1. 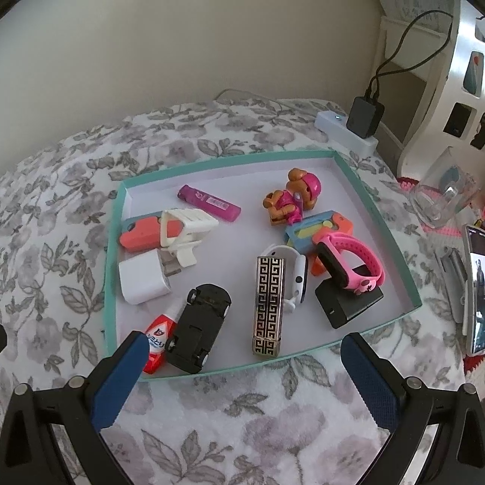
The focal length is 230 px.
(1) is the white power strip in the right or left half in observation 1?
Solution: right
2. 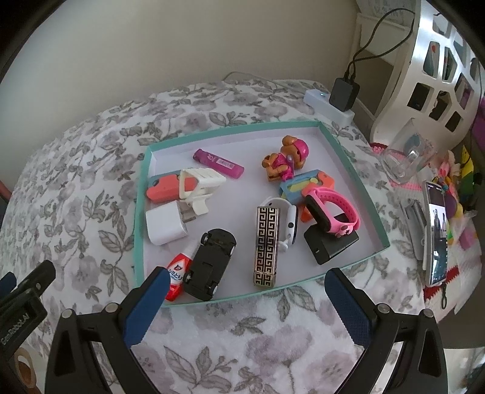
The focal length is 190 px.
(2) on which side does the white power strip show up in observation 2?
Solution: right
